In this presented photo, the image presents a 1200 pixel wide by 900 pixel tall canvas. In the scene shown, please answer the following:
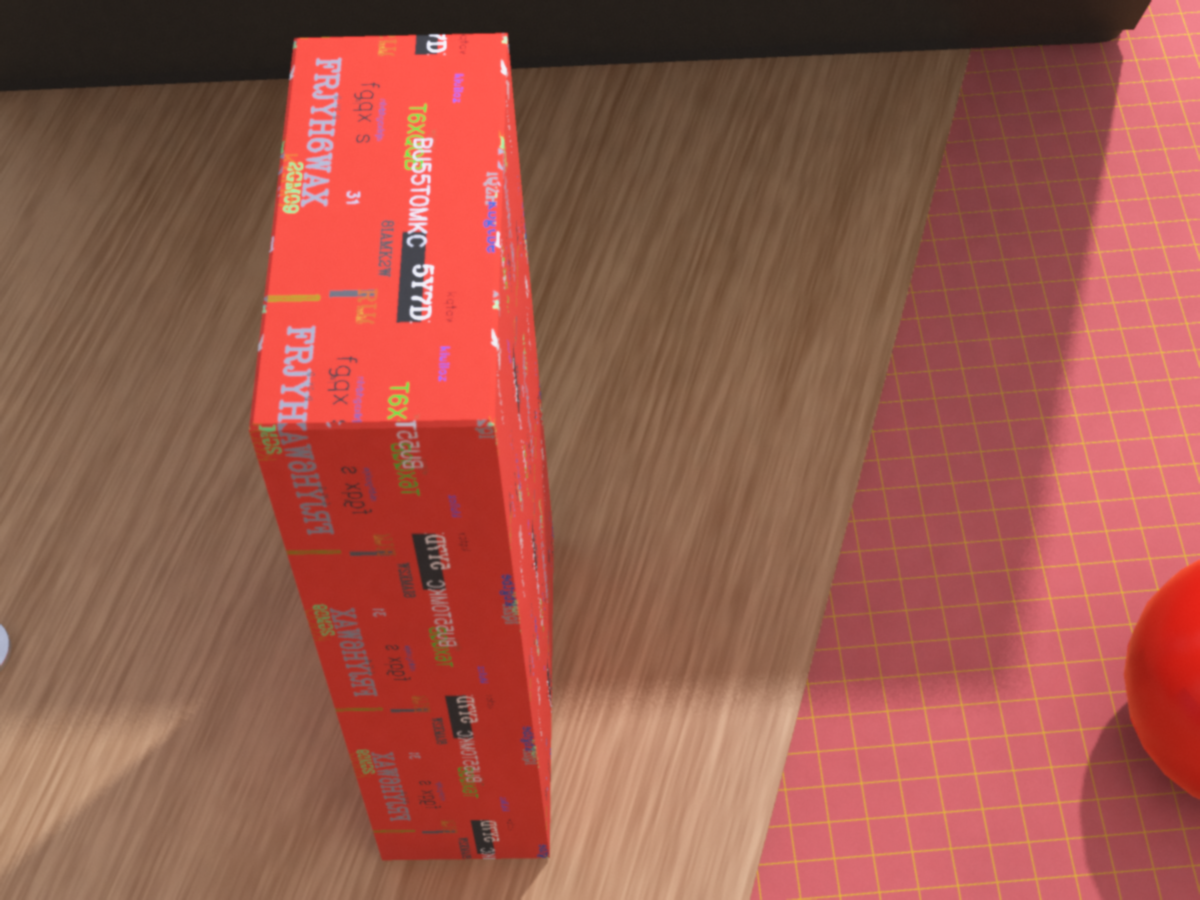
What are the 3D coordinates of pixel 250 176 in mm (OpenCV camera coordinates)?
(-101, -79, 573)

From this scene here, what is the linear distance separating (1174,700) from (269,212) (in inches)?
11.23

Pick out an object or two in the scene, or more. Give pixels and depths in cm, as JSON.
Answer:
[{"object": "box", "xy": [414, 435], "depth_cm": 31.1}]

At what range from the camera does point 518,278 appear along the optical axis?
376 mm

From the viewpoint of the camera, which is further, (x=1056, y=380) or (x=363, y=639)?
(x=1056, y=380)

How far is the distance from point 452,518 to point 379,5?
257 millimetres

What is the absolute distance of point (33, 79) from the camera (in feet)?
1.930

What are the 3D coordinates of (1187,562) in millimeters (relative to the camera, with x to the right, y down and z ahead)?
(147, 28, 494)

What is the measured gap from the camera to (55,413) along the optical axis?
1.732ft

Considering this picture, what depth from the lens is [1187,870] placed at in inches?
17.70

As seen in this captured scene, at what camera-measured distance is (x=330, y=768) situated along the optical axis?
1.535ft

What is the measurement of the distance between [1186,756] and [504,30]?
279 mm

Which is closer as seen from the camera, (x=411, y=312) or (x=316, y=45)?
(x=411, y=312)

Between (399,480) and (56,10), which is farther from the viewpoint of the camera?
(56,10)

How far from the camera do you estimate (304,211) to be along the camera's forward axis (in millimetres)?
334

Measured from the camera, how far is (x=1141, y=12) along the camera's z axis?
573 millimetres

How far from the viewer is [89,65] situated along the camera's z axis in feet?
1.902

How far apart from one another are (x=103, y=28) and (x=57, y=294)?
7.6 cm
